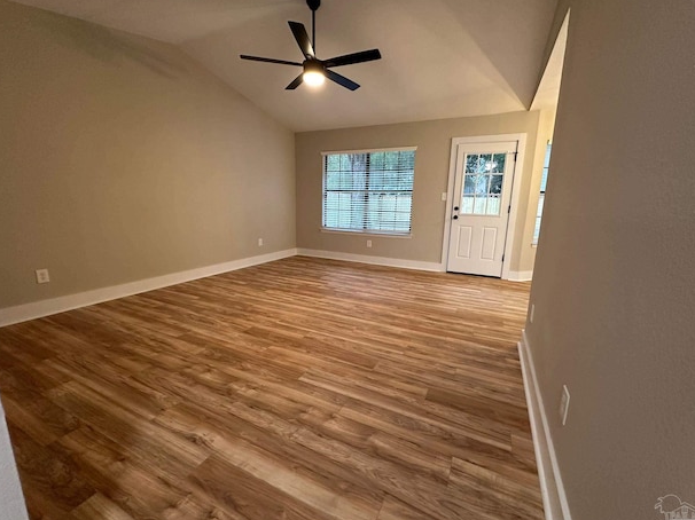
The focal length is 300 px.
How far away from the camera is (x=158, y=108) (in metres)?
3.51

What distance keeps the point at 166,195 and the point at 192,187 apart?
355mm

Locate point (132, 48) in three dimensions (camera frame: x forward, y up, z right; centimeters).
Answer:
(321, 224, -227)

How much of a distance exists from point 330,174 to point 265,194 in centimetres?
123

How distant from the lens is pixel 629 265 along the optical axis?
0.73 metres

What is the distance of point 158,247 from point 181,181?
89 cm

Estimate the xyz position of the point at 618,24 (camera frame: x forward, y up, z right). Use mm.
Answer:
(944, 755, 870)

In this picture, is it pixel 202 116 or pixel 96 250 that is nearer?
pixel 96 250

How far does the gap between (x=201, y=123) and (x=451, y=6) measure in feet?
10.4

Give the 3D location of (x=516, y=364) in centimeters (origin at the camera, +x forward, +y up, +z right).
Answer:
(207, -73, 118)

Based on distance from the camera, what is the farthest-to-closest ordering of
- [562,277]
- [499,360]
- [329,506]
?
1. [499,360]
2. [562,277]
3. [329,506]

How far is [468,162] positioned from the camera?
4356mm

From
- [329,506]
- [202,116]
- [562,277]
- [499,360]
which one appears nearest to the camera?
[329,506]

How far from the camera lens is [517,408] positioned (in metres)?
1.63

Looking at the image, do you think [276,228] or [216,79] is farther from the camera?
[276,228]

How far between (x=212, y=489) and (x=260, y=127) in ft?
15.9

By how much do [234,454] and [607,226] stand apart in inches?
65.1

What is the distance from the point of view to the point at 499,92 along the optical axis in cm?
360

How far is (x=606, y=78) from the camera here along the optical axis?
1.02m

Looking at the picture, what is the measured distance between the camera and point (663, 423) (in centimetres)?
54

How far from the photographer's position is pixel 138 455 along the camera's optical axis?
1.32 m

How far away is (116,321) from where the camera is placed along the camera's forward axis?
107 inches
